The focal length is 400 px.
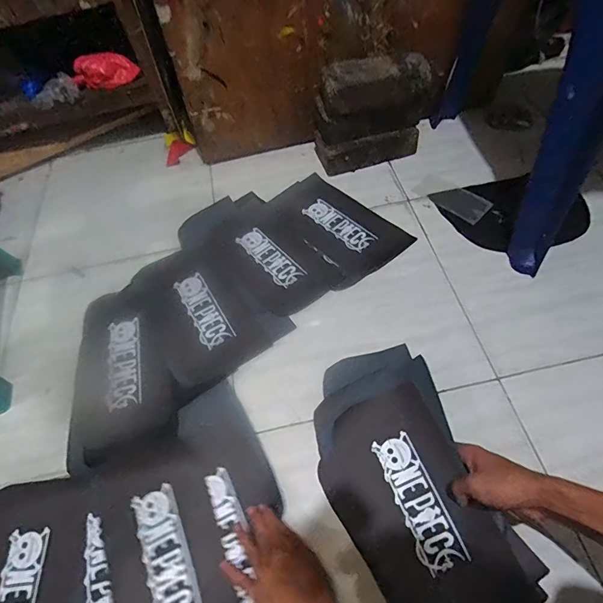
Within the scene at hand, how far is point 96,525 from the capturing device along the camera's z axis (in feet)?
1.768

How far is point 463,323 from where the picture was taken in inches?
25.70

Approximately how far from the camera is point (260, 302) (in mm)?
709

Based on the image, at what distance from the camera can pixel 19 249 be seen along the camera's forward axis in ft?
2.690

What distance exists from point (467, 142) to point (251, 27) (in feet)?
1.638

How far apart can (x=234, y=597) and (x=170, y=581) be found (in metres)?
0.086

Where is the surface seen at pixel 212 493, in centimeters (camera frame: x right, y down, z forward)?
(-12.2, 26.3, 54.9)

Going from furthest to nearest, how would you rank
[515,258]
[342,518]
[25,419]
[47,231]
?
1. [47,231]
2. [515,258]
3. [25,419]
4. [342,518]

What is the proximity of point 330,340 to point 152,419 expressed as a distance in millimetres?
299

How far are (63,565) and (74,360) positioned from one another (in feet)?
0.979

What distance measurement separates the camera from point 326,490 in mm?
536

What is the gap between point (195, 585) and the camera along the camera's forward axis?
492mm

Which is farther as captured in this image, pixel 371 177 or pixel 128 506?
pixel 371 177

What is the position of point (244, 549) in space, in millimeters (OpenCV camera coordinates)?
(-72, 308, 499)

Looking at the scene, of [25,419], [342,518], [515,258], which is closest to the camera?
[342,518]

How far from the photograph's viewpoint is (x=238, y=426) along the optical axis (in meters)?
0.596

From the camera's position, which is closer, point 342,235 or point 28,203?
point 342,235

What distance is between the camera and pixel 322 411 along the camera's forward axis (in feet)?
1.948

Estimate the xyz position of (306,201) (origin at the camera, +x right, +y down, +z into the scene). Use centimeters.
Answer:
(1.1, -20.5, 82.5)

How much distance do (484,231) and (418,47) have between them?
1.378ft

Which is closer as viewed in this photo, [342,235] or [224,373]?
[224,373]

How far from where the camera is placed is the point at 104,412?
0.619 metres

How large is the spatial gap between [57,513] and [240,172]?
0.699 meters
